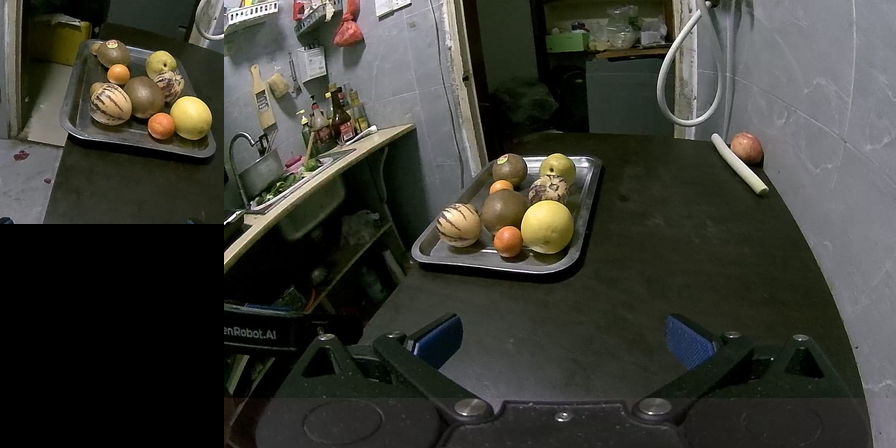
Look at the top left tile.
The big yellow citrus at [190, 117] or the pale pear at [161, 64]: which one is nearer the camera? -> The big yellow citrus.
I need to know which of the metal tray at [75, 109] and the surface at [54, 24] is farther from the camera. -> The surface at [54, 24] is the farther one.
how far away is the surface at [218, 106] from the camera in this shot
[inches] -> That's 18.5 inches.
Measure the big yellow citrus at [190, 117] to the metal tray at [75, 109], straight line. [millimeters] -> Straight line: 153 millimeters.
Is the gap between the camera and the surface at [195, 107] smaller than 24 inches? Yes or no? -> yes
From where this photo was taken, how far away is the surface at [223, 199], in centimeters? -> Its depth is about 28.7 centimeters.
